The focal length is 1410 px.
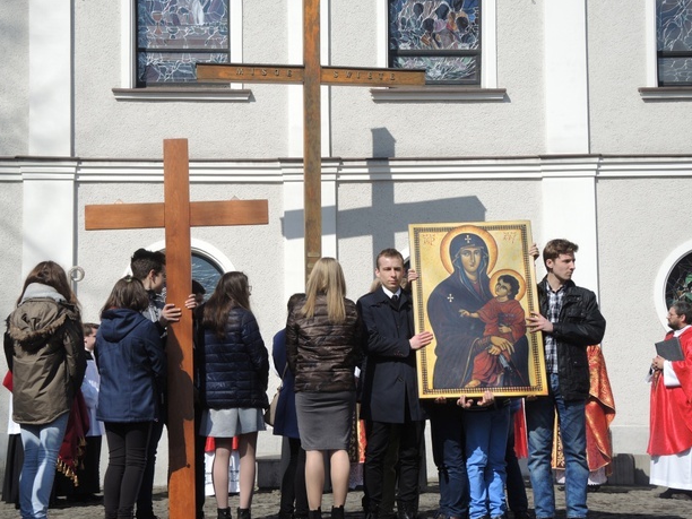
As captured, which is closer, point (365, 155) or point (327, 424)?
point (327, 424)

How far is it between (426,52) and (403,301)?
6526mm

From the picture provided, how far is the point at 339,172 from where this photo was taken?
15.7 m

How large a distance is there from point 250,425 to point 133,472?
934mm

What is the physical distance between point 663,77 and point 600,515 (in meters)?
6.66

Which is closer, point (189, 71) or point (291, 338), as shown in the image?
point (291, 338)

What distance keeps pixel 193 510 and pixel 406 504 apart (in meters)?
1.51

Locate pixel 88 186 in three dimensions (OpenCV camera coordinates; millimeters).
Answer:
(-2850, -814, 15551)

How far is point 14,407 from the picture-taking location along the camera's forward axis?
9.67 meters

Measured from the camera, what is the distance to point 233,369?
10131 mm

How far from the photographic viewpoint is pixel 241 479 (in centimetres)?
1024

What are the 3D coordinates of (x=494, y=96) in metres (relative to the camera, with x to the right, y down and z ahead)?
(1.69, -1.85, 15.94)

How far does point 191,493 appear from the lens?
32.9ft

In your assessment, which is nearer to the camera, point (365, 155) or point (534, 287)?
point (534, 287)

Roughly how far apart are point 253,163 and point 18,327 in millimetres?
6331

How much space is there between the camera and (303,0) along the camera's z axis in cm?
1436

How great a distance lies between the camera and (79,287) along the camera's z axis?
15501mm

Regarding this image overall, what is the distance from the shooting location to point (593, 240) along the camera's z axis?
51.8ft

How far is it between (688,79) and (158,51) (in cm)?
609

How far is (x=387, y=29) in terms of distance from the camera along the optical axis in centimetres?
1590

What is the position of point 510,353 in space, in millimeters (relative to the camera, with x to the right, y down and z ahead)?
(1155, 659, 9881)
